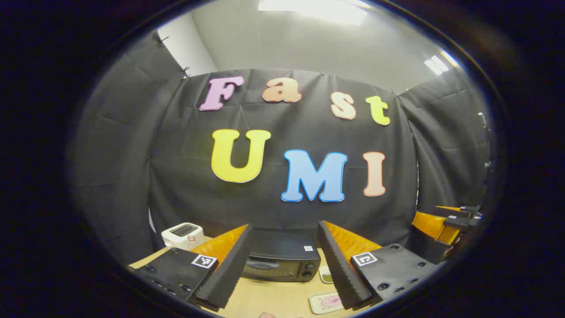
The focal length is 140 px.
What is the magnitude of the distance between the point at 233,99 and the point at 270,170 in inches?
23.98

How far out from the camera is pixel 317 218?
729 millimetres

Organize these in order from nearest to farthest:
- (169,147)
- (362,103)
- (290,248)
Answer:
(290,248), (169,147), (362,103)

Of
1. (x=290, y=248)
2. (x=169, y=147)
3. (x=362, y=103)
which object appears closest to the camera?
(x=290, y=248)

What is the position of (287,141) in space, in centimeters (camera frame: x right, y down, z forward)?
(2.6, -12.9, 80.0)

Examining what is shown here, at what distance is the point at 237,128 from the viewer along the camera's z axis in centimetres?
80.6

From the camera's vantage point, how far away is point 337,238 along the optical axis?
0.341ft

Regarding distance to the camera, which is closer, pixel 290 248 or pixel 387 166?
pixel 290 248

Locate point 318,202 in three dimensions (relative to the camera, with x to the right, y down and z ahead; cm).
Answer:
(20.3, 26.3, 74.8)

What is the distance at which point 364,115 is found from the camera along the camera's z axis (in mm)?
842

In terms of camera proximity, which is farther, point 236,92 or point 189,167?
point 236,92

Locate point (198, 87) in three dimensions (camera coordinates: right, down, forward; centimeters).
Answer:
(-66.9, -66.6, 83.8)

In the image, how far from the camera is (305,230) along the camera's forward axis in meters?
0.715

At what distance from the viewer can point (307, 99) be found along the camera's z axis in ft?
2.754

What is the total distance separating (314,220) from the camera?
0.727m

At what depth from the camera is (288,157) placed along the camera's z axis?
2.566 feet

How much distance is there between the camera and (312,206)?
74.4 centimetres

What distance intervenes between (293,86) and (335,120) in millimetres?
399

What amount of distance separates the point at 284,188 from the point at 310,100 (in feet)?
2.130

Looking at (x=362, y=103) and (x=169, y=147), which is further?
(x=362, y=103)

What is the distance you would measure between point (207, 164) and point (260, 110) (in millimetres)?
495

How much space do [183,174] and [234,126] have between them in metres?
0.473

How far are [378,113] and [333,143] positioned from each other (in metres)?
0.518
